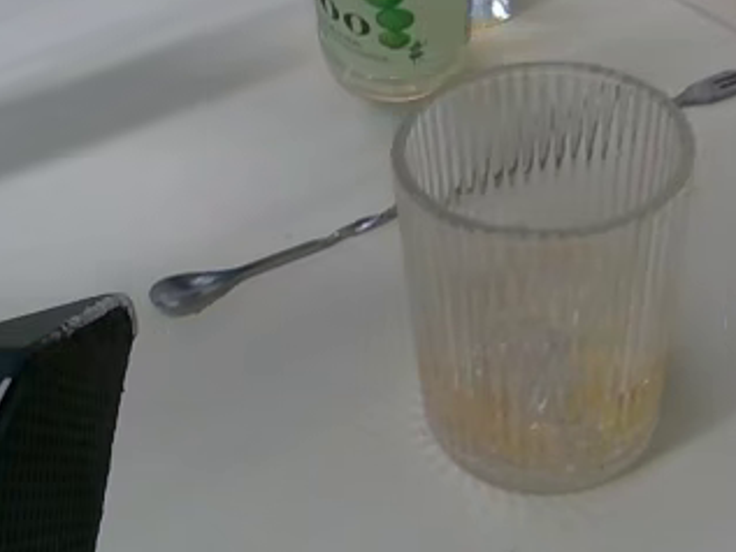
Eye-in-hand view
<question>Which one is closer to the lens, the point at (x=386, y=124) or the point at (x=191, y=379), in this image?</question>
<answer>the point at (x=191, y=379)</answer>
<question>Which one is closer to the lens, the point at (x=68, y=529) or the point at (x=210, y=86), in this image?</question>
<answer>the point at (x=68, y=529)</answer>
<question>Which one is closer to the lens, the point at (x=658, y=214) or the point at (x=439, y=536), in this image?</question>
<answer>the point at (x=658, y=214)</answer>
<question>Tell me if the point at (x=286, y=52) is nearer to the camera than 0.3m.</question>
<answer>nope</answer>
<question>Give me the direct distance from the point at (x=386, y=124) to the point at (x=286, y=52). Measure in meters.</question>
<answer>~0.081m</answer>
<question>dist the point at (x=68, y=529) to the point at (x=439, y=536) in meters?</question>
<answer>~0.173m</answer>
